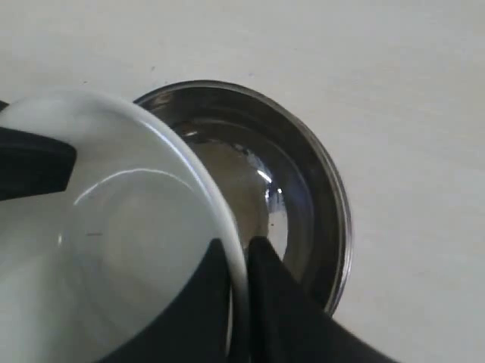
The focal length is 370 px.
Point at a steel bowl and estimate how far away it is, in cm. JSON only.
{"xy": [278, 208], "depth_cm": 21.6}
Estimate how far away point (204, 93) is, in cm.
18.2
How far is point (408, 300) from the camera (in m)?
0.205
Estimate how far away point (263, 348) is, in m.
0.070
